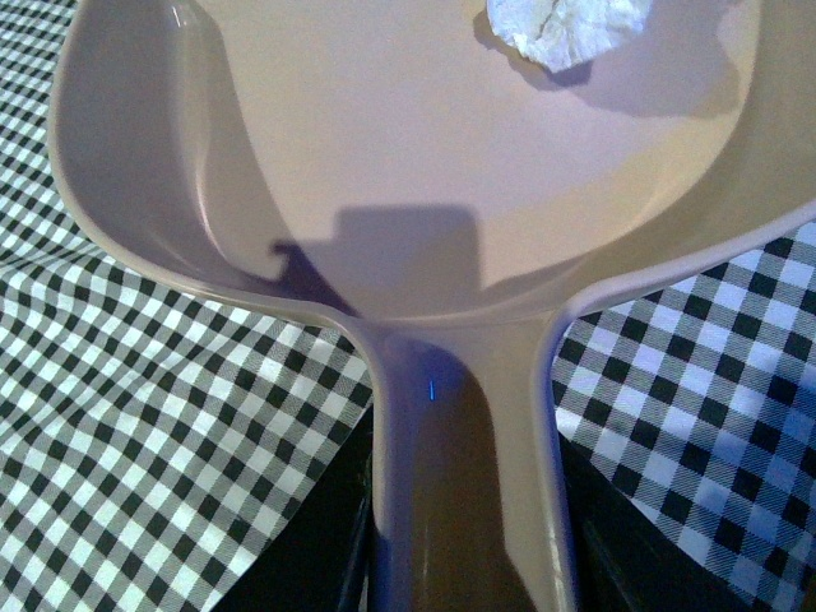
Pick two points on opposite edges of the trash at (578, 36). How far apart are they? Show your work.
True span ≈ 4.1 cm
Opposite edges: (497, 36), (633, 36)
Apparent span = 633 - 497 = 136 px
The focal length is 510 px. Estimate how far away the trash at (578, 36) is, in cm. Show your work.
Distance = focal length * true span / apparent span = 510 * 4.1 / 136 = 15.4 cm
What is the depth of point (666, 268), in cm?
8.2
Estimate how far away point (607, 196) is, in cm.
15.3
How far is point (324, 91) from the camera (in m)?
0.177
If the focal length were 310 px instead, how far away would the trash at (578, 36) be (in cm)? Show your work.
Distance = focal length * true span / apparent span = 310 * 4.1 / 136 = 9.3 cm
